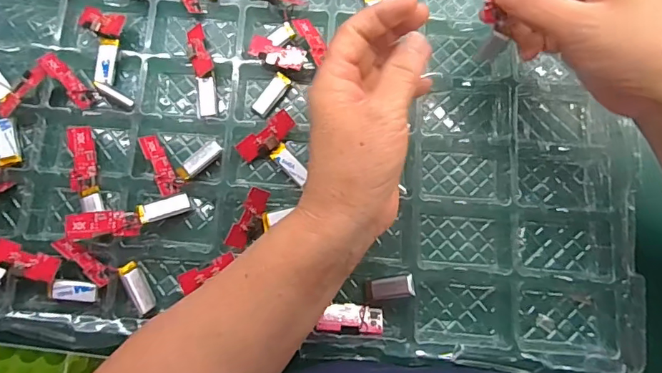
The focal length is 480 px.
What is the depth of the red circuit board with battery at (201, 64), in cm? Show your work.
Endpoints: (195, 24), (210, 117)
Real size ≈ 6.9 cm
Size in pixels = √((210 - 195)² + (117 - 24)²) = 94 px
Depth = focal length · real size / size in pixels = 480 · 6.9 / 94 = 35.2 cm
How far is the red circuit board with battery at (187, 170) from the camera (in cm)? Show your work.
Endpoints: (140, 149), (222, 149)
Real size ≈ 5.7 cm
Size in pixels = 222 - 140 = 82 px
Depth = focal length · real size / size in pixels = 480 · 5.7 / 82 = 33.4 cm
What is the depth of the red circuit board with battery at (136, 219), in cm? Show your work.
Endpoints: (64, 232), (192, 207)
Real size ≈ 8.6 cm
Size in pixels = √((192 - 64)² + (232 - 207)²) = 130 px
Depth = focal length · real size / size in pixels = 480 · 8.6 / 130 = 31.8 cm
